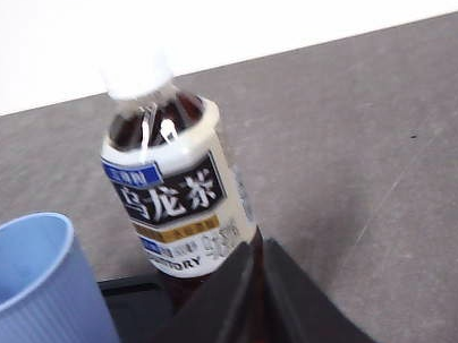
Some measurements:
The up/down move of the end effector in its own frame that lines it up with the dark tray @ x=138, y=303 is 18 centimetres down.
Projected onto the approach axis, the distance from the fingertips to the bottle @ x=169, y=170 comes to 11 centimetres.
The camera is separated from the dark tray by 38 centimetres.
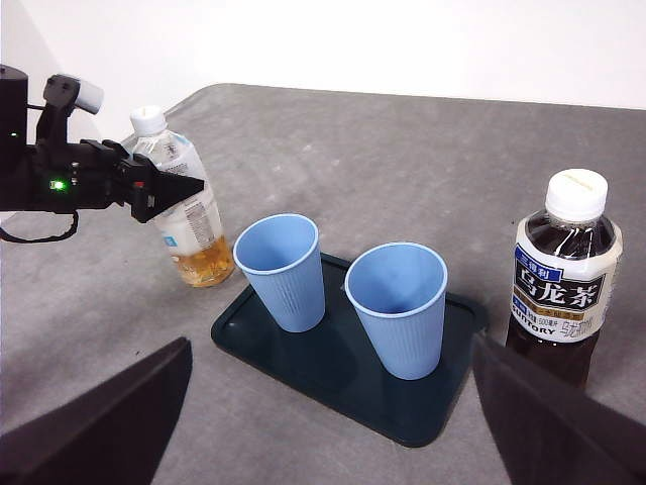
The up/down move of the end effector in its own frame that lines it up with the dark tray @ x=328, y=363 is 20 centimetres down.
Projected onto the approach axis, the distance from the fingertips to the dark bottle comes to 14 centimetres.
The camera is separated from the white ribbed cap @ x=577, y=191 by 26 centimetres.
